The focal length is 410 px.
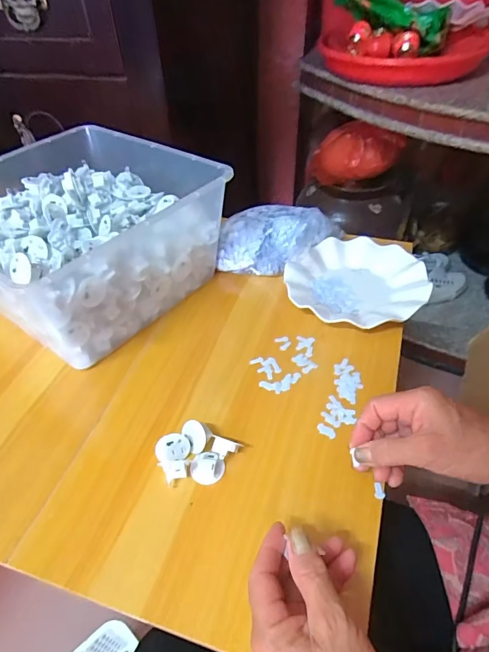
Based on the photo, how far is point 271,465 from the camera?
37.9cm

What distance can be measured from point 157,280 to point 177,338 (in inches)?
2.93

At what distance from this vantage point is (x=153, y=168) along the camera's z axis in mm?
629

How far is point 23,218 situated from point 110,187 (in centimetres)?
12.2

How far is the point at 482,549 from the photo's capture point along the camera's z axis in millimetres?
363

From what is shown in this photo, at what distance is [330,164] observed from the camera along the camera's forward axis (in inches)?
44.07

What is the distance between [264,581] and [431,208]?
4.360 feet

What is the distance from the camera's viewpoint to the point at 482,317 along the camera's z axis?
1189mm

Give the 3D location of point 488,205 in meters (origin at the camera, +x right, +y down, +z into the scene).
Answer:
(0.718, -0.327, 1.313)

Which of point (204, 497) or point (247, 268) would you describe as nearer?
point (204, 497)

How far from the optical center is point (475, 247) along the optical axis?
4.459 ft

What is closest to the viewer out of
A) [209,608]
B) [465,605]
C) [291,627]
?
[291,627]

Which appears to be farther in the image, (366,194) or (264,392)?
(366,194)

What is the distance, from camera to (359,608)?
0.269 m

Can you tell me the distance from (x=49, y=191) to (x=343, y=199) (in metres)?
0.810

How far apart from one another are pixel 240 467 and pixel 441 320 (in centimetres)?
100.3

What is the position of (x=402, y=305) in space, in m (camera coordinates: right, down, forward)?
(0.199, -0.016, 0.534)

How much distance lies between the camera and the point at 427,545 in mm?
406

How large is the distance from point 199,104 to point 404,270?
839mm

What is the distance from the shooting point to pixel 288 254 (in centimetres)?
59.8

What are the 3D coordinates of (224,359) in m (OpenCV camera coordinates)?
(-0.025, 0.048, 0.491)

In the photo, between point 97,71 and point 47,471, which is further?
point 97,71

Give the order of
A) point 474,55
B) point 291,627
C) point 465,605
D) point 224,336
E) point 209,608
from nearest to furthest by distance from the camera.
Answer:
1. point 291,627
2. point 209,608
3. point 465,605
4. point 224,336
5. point 474,55
